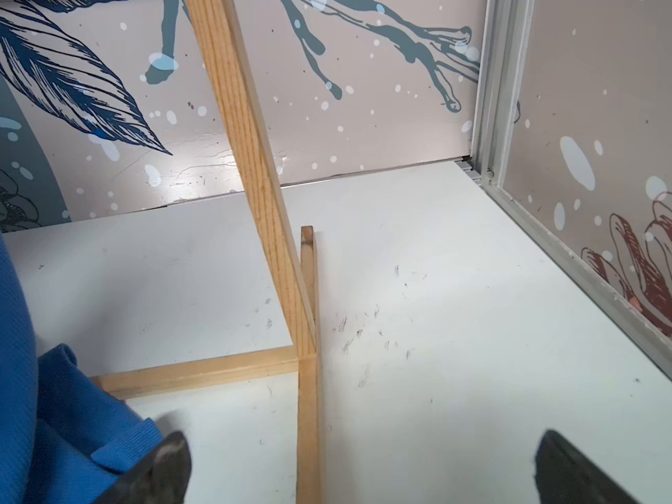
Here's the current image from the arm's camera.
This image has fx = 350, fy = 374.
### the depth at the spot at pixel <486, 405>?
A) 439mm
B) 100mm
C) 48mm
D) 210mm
D)

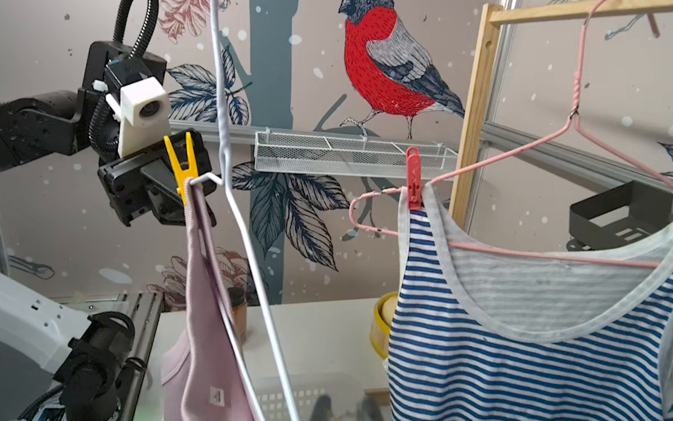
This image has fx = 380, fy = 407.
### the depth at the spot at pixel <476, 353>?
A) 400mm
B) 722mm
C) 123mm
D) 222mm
A)

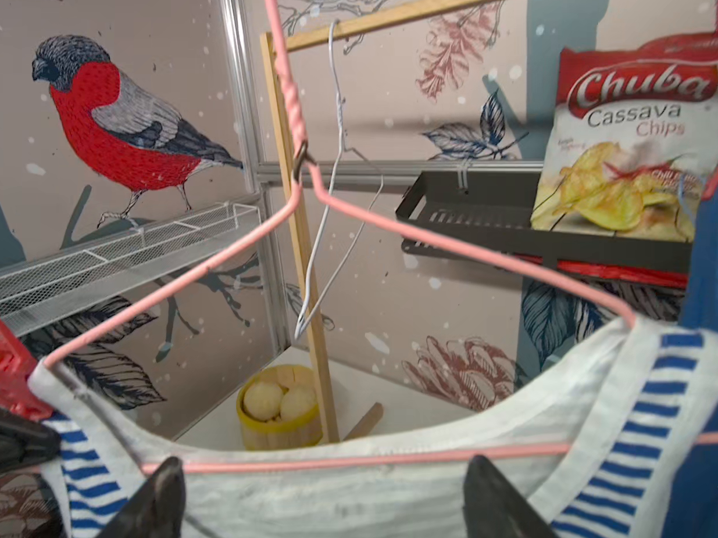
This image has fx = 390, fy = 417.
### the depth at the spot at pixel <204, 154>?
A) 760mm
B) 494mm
A)

